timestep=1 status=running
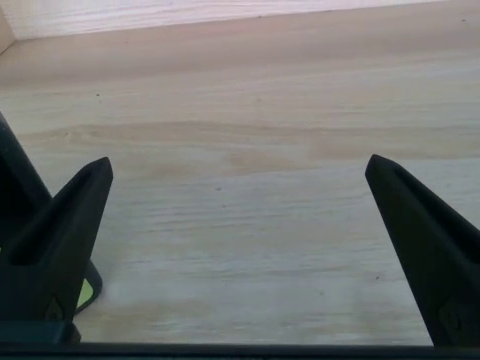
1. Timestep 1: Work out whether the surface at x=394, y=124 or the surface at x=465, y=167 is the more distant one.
the surface at x=394, y=124
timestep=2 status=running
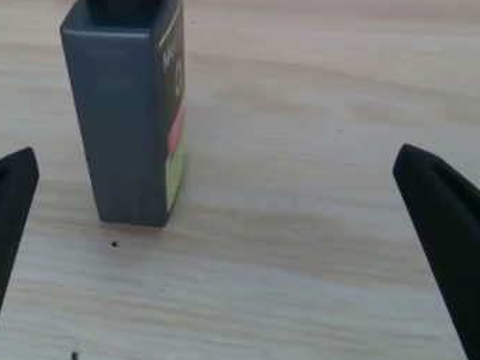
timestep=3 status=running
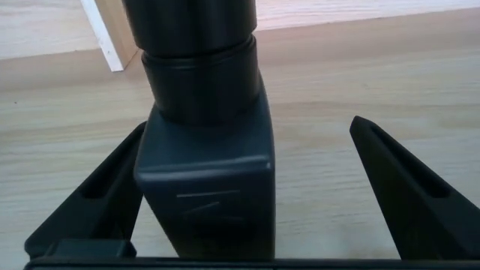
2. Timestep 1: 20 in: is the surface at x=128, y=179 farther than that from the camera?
nope
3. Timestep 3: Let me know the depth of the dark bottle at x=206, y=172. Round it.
2 in
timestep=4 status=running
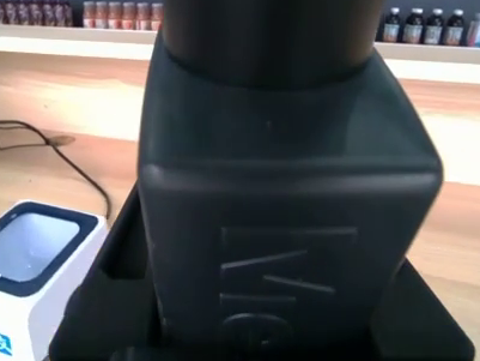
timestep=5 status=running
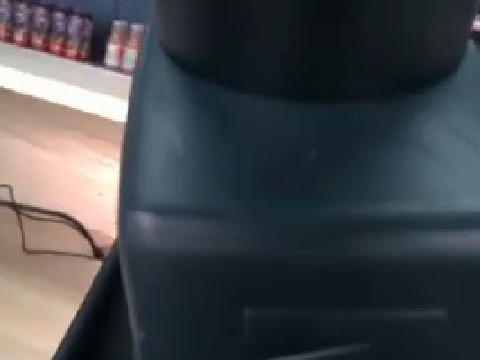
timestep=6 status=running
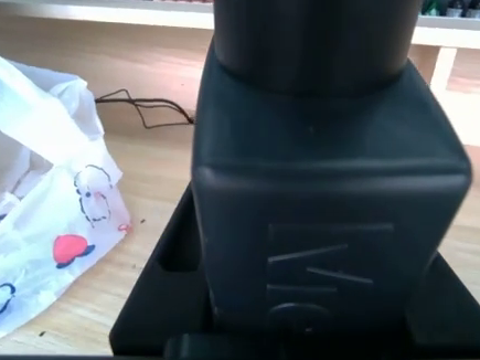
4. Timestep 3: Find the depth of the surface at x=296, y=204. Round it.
6 in
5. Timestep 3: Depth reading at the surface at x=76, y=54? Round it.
17 in
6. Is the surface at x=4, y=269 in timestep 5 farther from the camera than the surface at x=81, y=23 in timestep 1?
yep
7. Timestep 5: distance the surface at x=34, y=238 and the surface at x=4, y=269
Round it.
3 in
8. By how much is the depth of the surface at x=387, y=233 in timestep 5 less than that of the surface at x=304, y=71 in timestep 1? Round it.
10 in
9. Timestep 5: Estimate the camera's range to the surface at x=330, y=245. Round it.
2 in
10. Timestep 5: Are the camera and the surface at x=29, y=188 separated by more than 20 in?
yep
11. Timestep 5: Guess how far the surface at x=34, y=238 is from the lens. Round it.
24 in
